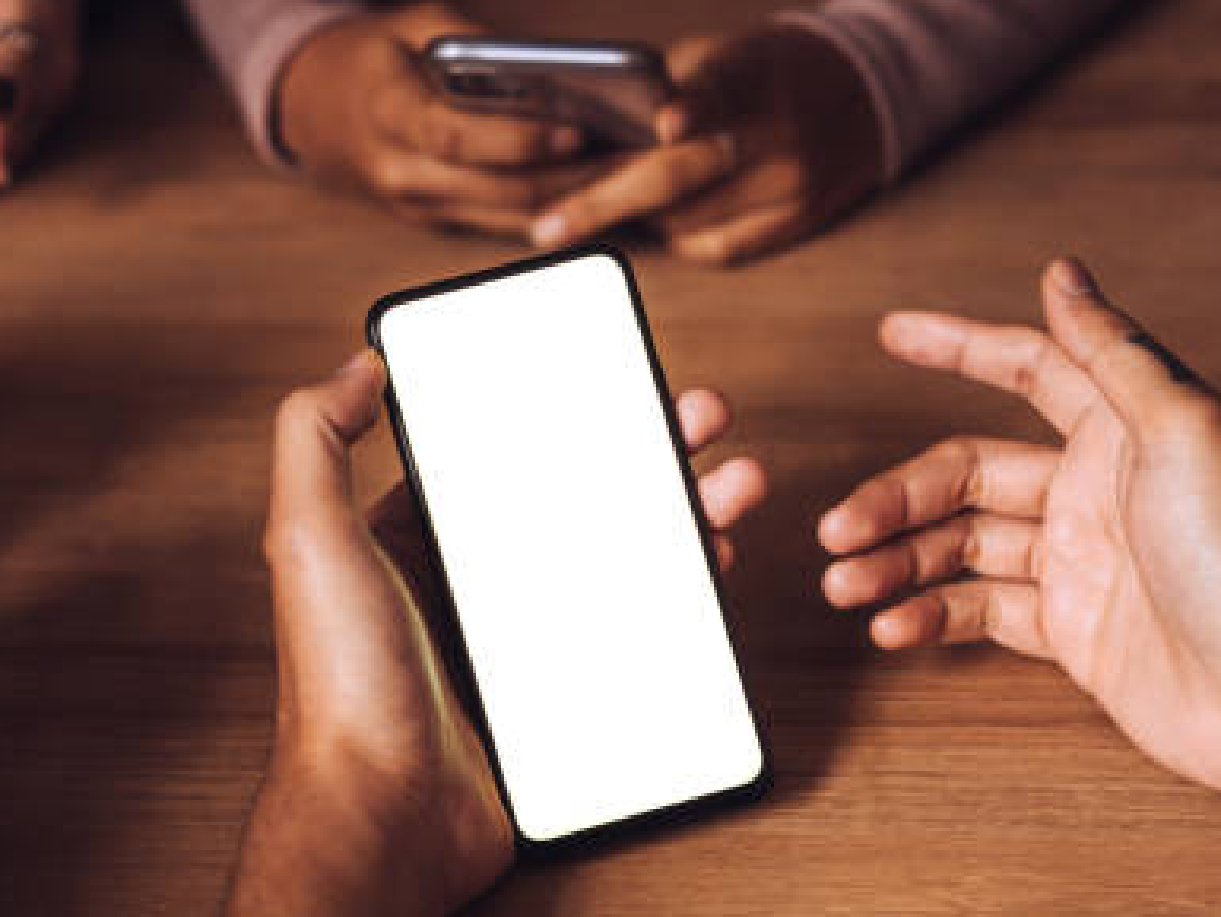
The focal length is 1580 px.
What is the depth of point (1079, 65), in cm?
55.5
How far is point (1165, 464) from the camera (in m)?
0.39
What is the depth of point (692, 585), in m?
0.41
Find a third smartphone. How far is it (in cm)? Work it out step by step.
Pixel: (572, 547)
Edge pixels: (489, 274), (648, 820)
Apparent span = √((648 - 489)² + (820 - 274)²) = 569 px
Physical span ≈ 14.7 cm
Depth = focal length · physical span / apparent span = 1580 · 14.7 / 569 = 40.8 cm
